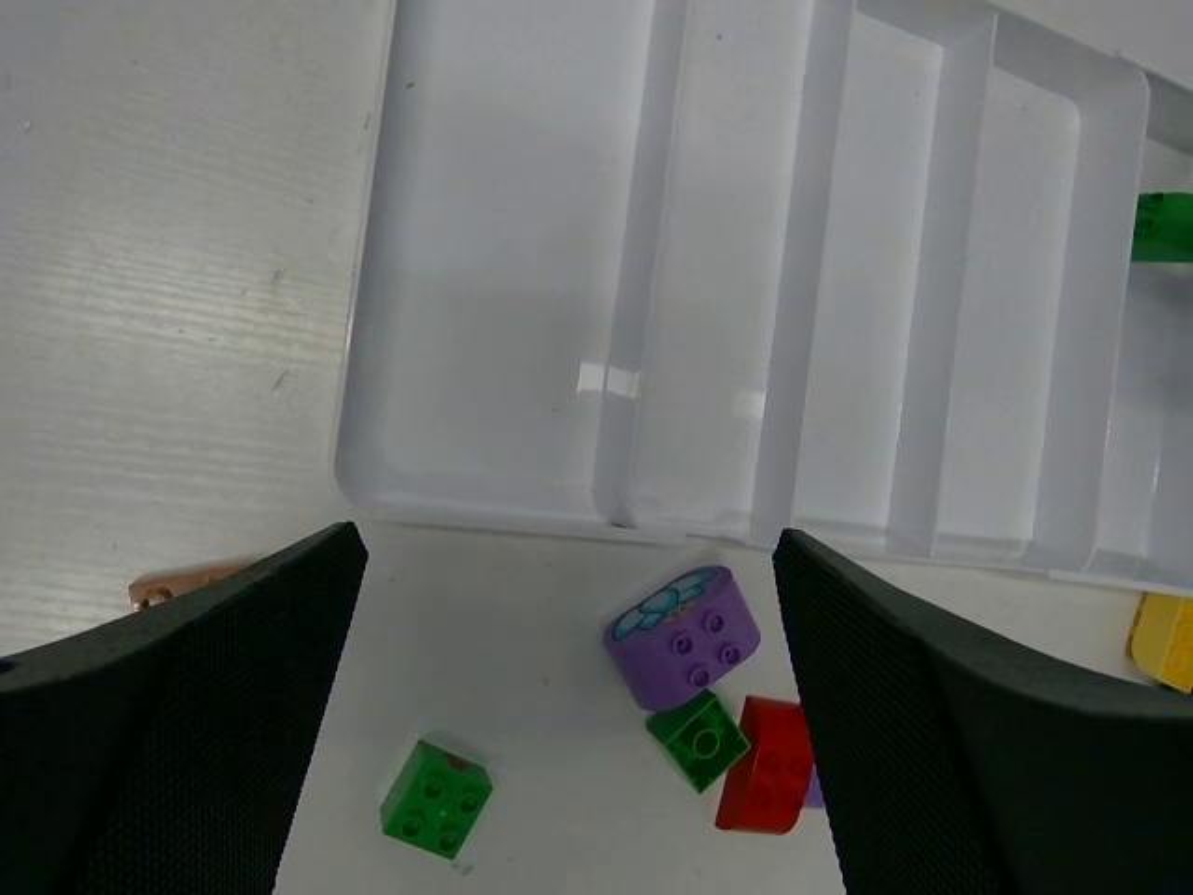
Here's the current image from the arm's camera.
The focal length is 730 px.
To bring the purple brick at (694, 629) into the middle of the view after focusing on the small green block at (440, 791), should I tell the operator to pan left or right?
right
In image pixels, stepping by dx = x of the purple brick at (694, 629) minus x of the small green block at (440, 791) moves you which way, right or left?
right
